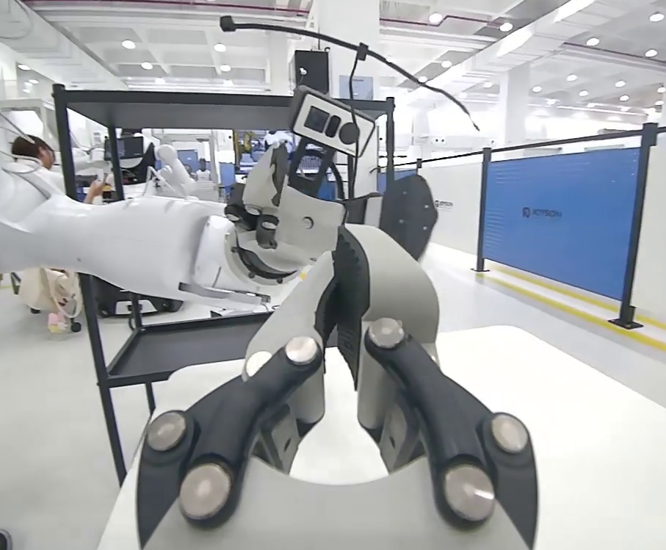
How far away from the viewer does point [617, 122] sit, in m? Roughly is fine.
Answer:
Its depth is about 4.50m.
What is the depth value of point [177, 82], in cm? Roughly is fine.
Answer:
Close to 505cm.
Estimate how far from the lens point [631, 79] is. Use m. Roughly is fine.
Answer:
Approximately 4.12m.
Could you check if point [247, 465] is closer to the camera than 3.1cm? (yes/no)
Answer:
no
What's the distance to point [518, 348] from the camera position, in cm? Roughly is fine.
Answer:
Roughly 55cm.
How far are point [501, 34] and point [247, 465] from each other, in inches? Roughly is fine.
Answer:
I get 220in.
